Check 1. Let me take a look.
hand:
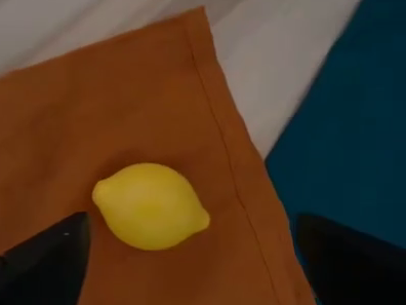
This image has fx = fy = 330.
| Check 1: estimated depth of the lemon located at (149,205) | 15.9 cm. |
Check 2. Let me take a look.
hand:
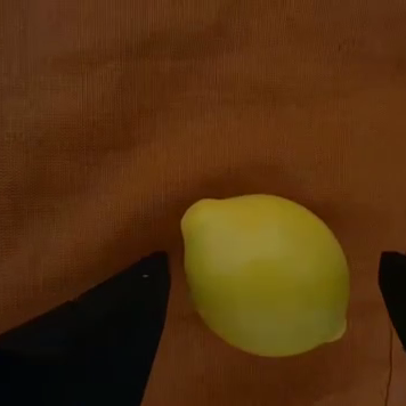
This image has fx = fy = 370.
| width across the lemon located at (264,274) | 4.4 cm. |
